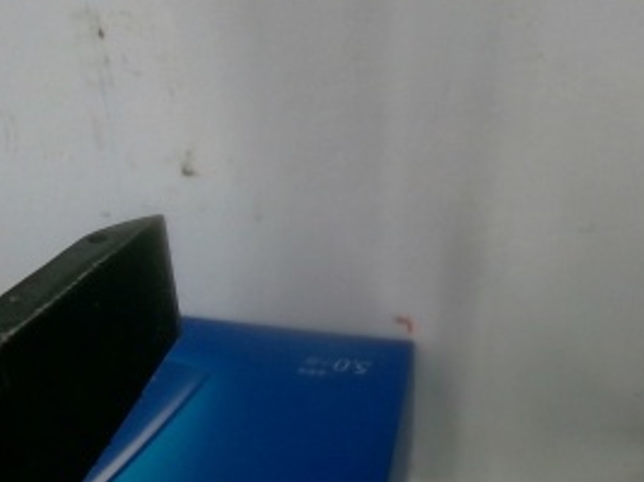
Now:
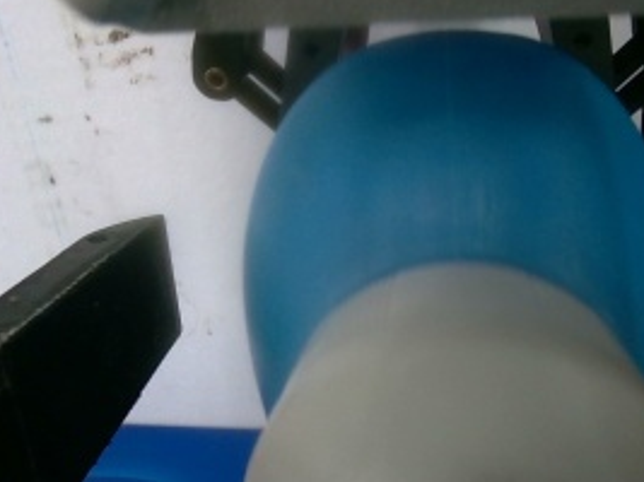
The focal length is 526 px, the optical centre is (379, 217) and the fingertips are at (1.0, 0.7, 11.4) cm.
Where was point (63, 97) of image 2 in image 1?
out of view
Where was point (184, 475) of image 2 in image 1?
[222, 364]
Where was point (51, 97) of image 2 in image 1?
out of view
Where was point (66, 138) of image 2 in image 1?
out of view
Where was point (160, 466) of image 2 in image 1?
[198, 353]
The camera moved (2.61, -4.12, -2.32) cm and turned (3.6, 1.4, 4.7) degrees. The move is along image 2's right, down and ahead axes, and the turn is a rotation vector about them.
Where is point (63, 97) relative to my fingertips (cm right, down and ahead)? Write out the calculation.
Match in image 1: out of view, so can't triangulate
Depth ≈ 26.0 cm
Right of the camera ≈ -15.8 cm
Down from the camera ≈ -6.0 cm
Offset = (right, down, depth) - fingertips = (-15.8, -6.0, 26.0) - (1.0, 0.7, 11.4) = (-16.8, -6.7, 14.6) cm
If I closed now, would that point be between the fingertips? no
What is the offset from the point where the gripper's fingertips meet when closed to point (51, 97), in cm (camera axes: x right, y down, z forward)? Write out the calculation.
Match in image 1: out of view, so can't triangulate
Depth ≈ 26.1 cm
Right of the camera = (x - centre x) * depth / focal length = (51 - 379) * 26.1 / 526 = -16.3 cm
Down from the camera = (y - centre y) * depth / focal length = (97 - 217) * 26.1 / 526 = -6.0 cm
Offset = (right, down, depth) - fingertips = (-16.3, -6.0, 26.1) - (1.0, 0.7, 11.4) = (-17.3, -6.7, 14.7) cm
If I closed now, would that point be between the fingertips? no
